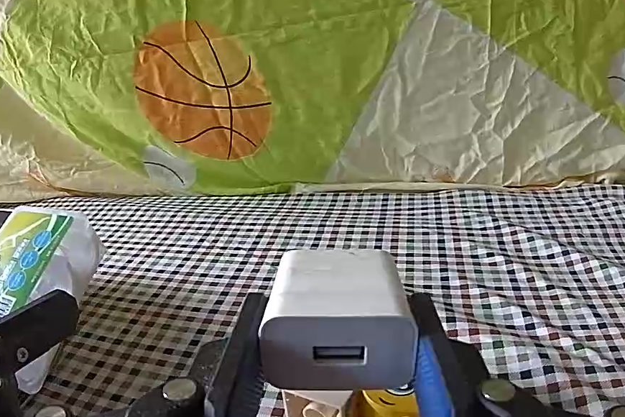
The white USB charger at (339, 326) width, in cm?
4
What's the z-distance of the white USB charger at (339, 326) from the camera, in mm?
99
